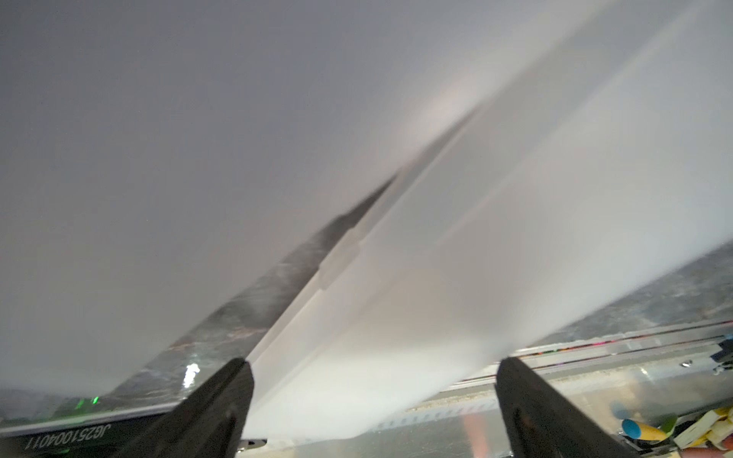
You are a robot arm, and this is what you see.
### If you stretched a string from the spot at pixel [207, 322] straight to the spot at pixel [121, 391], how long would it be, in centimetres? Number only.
8

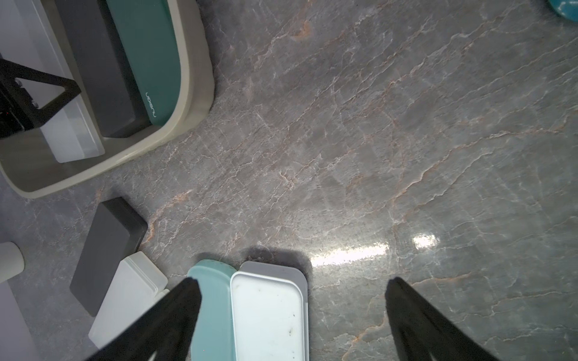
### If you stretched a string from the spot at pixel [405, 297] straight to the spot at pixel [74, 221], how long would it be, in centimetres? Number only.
49

